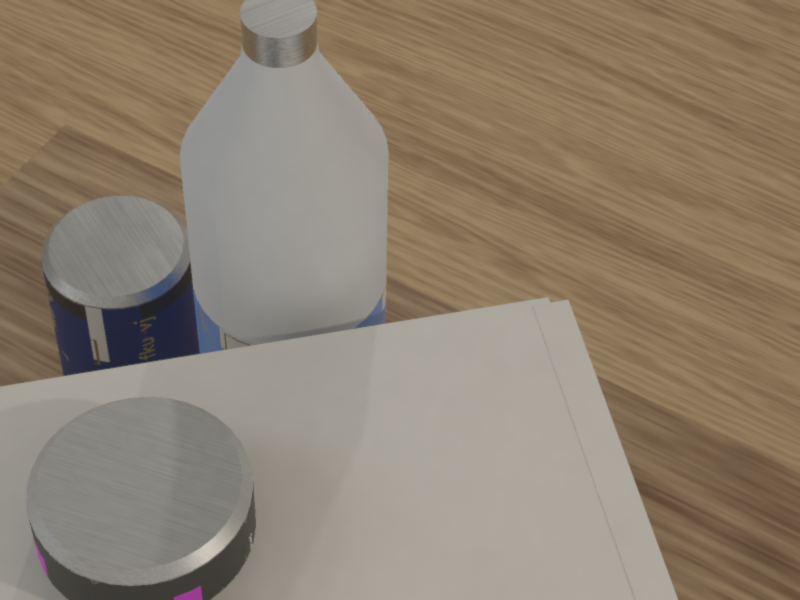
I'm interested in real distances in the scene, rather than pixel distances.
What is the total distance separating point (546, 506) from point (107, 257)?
0.285 metres

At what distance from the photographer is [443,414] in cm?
77.5

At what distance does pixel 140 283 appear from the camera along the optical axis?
912 millimetres

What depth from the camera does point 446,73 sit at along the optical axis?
205.0 cm

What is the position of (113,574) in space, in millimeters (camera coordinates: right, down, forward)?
(-104, 99, 685)

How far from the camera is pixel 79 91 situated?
202.2 cm

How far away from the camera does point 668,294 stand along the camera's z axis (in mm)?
1854

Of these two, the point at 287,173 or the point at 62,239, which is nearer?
the point at 287,173

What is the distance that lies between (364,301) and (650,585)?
0.622ft

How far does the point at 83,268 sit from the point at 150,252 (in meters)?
0.033

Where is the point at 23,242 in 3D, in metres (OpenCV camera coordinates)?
(-0.214, -0.033, 1.074)

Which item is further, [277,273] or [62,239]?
[62,239]

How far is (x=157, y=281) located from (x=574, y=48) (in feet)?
4.054

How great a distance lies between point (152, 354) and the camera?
941mm

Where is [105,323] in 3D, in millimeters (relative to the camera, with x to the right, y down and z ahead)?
(-143, 11, 916)

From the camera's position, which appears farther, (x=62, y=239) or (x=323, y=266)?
(x=62, y=239)

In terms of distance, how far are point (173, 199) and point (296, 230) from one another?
338mm

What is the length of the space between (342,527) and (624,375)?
1076 mm

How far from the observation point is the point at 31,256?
1.067 metres

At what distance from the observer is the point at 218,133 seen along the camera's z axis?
0.768m

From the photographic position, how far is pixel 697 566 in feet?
3.096
